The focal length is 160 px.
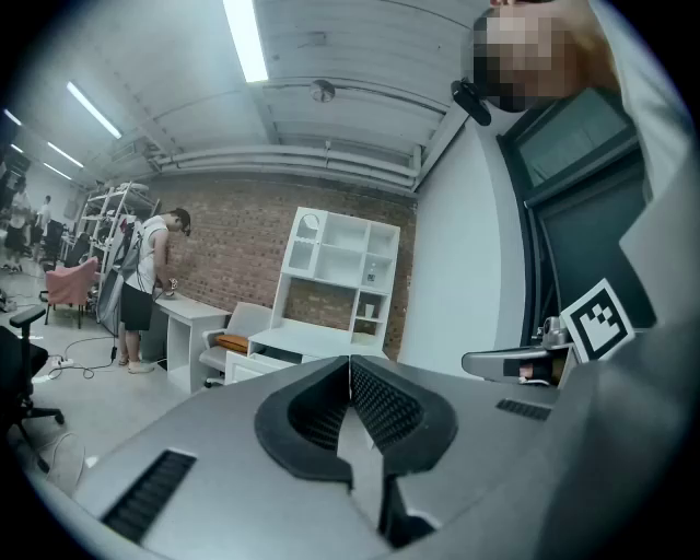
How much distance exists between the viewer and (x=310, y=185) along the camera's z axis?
73.92 inches

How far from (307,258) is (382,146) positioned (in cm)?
159.6

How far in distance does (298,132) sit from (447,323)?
2.531m

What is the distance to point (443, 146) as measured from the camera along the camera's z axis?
126.7 cm

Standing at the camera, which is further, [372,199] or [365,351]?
[372,199]

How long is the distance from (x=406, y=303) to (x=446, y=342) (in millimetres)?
763

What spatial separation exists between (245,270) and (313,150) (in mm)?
1479

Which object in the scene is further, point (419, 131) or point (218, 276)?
point (218, 276)

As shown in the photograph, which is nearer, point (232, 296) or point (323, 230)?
point (323, 230)

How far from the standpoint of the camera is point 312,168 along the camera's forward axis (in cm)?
173.6

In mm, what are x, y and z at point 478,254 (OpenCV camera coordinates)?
(808, -156, 899)

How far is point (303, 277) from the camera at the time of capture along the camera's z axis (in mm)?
1414

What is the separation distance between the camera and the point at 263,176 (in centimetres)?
185.4

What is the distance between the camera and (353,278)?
5.501 feet

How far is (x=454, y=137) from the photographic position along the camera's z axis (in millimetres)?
1197

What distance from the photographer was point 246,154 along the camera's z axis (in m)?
1.562

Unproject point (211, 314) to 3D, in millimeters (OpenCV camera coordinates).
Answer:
(-1309, 336, 1286)
